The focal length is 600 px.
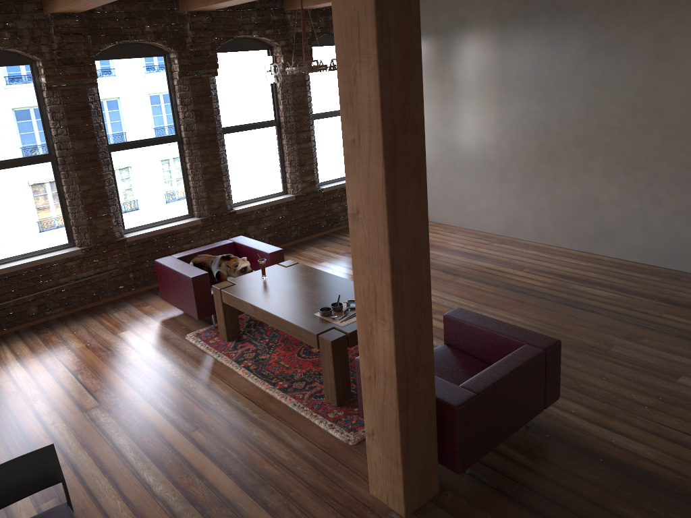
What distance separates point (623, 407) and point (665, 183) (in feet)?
10.3

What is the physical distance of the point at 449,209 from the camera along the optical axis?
8762mm

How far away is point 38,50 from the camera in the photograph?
235 inches

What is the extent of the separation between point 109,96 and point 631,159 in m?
5.85

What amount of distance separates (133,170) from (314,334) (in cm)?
375

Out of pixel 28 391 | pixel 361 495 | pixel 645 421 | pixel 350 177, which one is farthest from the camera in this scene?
pixel 28 391

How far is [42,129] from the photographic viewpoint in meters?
6.34

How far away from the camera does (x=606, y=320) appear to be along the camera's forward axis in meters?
5.47

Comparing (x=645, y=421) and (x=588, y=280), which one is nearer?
(x=645, y=421)

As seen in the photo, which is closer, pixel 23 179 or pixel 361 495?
pixel 361 495

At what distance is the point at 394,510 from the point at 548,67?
5.50 m

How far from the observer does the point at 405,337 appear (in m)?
3.07

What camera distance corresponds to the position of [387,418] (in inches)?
127

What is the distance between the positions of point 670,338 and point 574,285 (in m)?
1.34

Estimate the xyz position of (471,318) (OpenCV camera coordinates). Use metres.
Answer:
(0.92, 0.64, 4.35)

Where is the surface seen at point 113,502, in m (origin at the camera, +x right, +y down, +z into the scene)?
(-1.42, 1.65, 3.64)

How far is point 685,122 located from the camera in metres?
6.07

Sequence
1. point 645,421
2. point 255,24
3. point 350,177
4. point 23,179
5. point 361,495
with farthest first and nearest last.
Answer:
1. point 255,24
2. point 23,179
3. point 645,421
4. point 361,495
5. point 350,177

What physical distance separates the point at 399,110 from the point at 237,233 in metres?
5.41

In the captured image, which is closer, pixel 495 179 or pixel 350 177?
pixel 350 177

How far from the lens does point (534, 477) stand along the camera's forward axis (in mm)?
3568

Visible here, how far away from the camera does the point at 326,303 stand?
4934mm

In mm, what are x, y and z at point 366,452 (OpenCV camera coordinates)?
(134, 1448, 3906)
